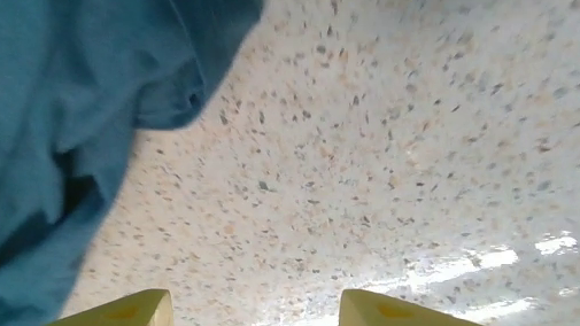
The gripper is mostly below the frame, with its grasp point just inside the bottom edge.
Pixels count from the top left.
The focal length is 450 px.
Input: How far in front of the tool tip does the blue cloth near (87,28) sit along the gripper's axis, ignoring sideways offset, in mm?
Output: 94 mm.
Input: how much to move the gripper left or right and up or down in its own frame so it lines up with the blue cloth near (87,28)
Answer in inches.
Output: You'd move 2.3 in to the left and 1.5 in up.
